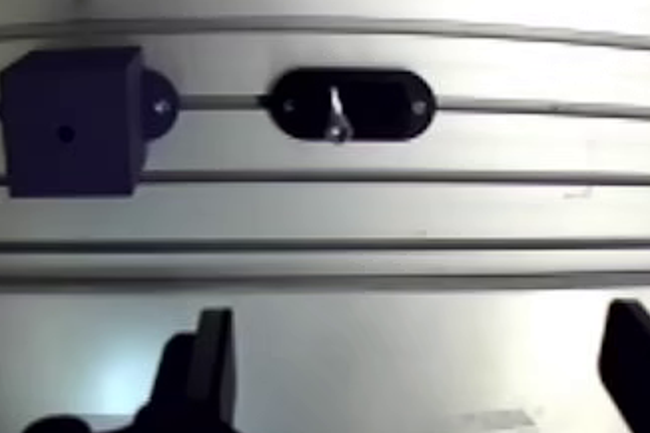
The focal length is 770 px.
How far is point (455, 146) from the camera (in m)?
0.50
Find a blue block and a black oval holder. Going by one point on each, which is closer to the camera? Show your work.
Blue block: at (72, 122), depth ≈ 41.4 cm
Black oval holder: at (353, 104), depth ≈ 47.3 cm
Depths: 41.4 < 47.3
Closer: blue block
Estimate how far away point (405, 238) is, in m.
0.53
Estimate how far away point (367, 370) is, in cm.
55.4
